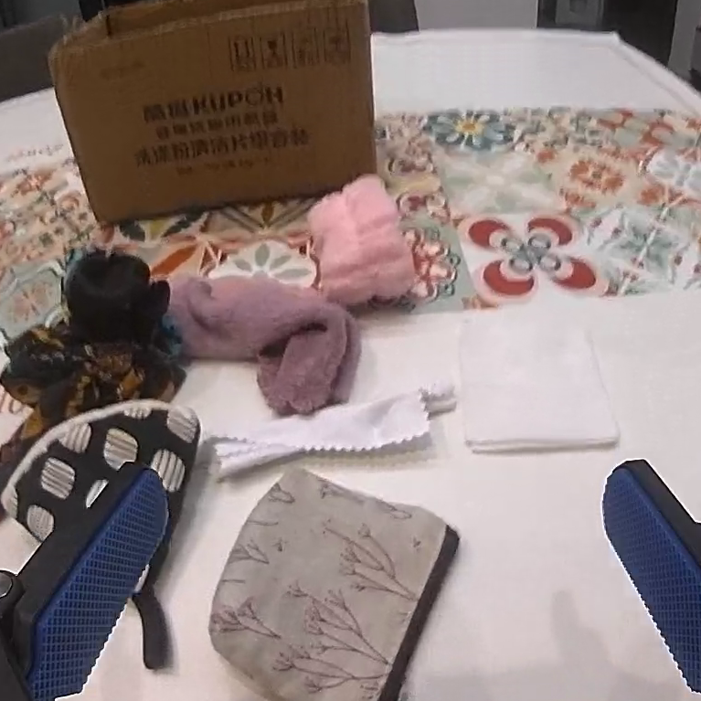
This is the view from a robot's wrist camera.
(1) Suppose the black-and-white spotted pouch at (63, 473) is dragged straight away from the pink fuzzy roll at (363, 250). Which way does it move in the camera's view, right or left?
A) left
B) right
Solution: A
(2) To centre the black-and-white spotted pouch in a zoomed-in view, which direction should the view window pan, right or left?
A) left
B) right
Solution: A
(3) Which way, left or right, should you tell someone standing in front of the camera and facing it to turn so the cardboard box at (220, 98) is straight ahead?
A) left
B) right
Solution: B
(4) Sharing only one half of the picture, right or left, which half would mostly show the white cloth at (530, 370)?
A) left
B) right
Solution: B
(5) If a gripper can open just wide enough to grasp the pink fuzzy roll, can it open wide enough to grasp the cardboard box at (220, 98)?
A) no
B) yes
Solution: A
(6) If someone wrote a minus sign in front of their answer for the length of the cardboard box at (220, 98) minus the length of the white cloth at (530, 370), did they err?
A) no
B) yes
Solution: B
